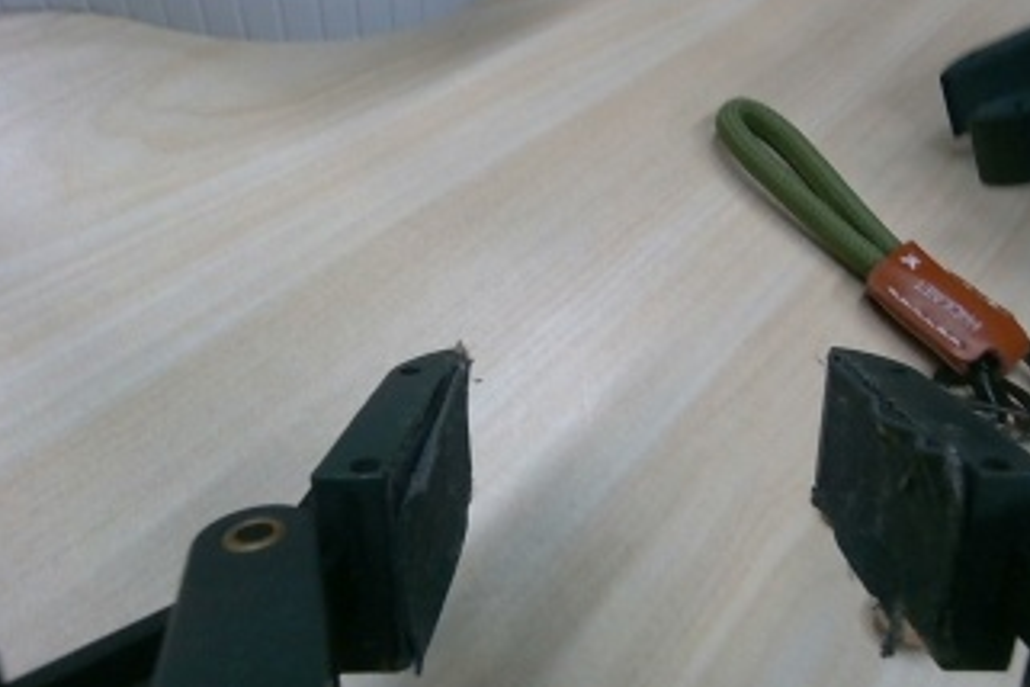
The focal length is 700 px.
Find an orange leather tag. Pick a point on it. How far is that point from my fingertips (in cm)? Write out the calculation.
Where the fingertips would meet: pixel (649, 396), depth ≈ 11.4 cm
Orange leather tag: pixel (967, 325), depth ≈ 16.6 cm
Ahead = object depth − fingertip depth = 16.6 − 11.4 = 5.2 cm
Right of the fingertips ≈ 8.1 cm
Down from the fingertips ≈ -1.3 cm
Distance = √(ahead² + right² + down²) = √(5.2² + 8.1² + (-1.3)²) = 9.7 cm
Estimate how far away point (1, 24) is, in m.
0.178
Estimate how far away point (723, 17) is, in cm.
24.7
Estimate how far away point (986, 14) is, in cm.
28.8
